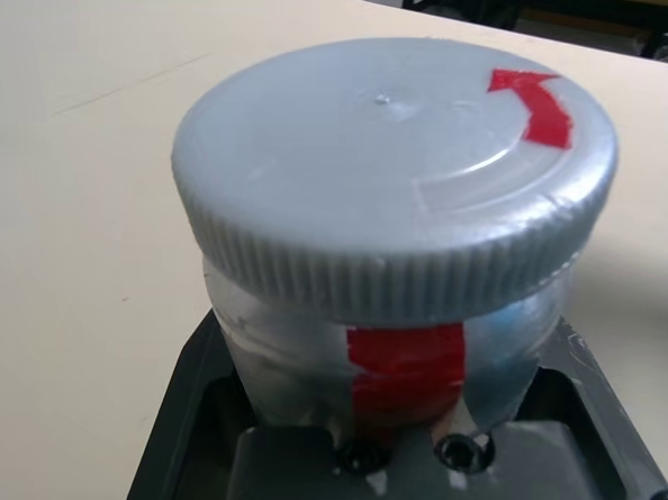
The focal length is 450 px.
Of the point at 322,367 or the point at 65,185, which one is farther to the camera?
the point at 65,185

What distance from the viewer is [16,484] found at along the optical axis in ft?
0.573

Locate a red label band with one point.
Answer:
(406, 367)

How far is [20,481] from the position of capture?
17.5 cm

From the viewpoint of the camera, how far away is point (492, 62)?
7.5 cm

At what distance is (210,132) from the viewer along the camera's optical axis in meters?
0.065

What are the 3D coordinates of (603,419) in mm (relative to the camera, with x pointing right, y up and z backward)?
(43, -27, -69)

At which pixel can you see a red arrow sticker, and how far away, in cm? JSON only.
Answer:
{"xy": [532, 105], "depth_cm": 6.6}

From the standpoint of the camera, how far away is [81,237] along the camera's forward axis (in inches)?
10.97

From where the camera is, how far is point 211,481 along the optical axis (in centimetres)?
7.5

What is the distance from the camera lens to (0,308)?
0.235 meters

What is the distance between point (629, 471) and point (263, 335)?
2.19 inches

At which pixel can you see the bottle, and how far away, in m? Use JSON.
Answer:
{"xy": [389, 238], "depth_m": 0.051}

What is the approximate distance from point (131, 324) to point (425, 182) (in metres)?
0.219

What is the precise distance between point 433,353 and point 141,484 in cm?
4.7

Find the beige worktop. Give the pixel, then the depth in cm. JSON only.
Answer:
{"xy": [81, 148], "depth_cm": 35.4}

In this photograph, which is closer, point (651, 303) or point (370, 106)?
point (370, 106)

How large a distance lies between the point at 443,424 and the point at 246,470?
0.098 ft

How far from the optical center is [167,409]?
0.075 meters

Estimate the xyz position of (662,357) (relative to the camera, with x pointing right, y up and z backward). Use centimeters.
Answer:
(18.3, -6.0, -24.3)

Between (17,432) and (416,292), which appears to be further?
(17,432)
